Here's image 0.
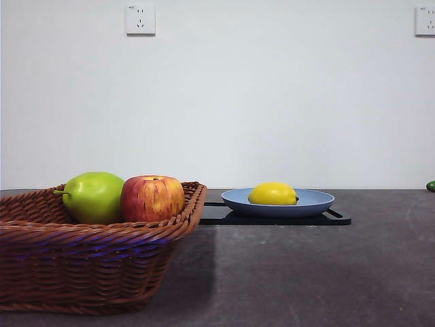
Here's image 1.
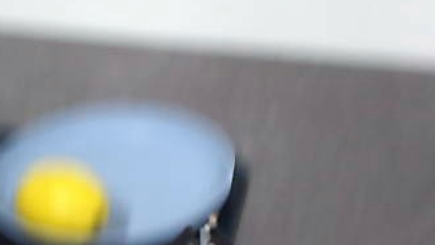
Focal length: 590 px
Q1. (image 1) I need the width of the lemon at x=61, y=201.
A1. 2.5 inches.

